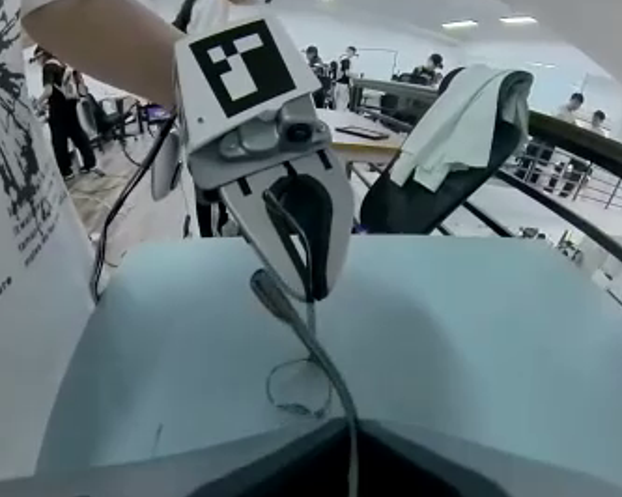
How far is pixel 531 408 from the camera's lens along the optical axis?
194 millimetres

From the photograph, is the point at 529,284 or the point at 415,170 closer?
the point at 529,284

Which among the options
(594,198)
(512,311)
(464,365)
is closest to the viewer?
(464,365)

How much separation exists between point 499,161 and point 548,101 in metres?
5.018

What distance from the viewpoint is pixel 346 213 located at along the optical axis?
0.219m

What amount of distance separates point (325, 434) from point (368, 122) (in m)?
1.725

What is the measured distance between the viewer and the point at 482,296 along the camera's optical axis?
33.6 cm

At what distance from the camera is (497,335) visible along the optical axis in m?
0.277

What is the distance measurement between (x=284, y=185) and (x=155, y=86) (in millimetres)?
144

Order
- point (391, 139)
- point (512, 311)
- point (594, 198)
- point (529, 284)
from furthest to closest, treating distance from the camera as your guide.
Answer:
1. point (594, 198)
2. point (391, 139)
3. point (529, 284)
4. point (512, 311)

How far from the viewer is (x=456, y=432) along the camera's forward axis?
0.184m

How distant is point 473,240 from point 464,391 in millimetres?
340

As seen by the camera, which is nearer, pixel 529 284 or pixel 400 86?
pixel 529 284

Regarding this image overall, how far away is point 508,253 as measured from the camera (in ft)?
1.458

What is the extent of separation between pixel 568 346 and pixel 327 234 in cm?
34.7

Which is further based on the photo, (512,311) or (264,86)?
(512,311)

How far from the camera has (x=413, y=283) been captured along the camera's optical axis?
0.354m

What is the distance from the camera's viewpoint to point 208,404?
20.9 centimetres

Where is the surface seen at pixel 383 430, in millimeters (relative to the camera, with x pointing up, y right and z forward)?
(-65, 24, 85)

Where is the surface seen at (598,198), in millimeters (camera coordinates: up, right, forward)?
(1108, 5151, 3563)

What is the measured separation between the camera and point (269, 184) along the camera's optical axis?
0.205 meters

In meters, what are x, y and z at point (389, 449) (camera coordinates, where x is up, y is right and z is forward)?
(-0.064, 0.023, 0.073)

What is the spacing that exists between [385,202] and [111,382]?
0.870 m
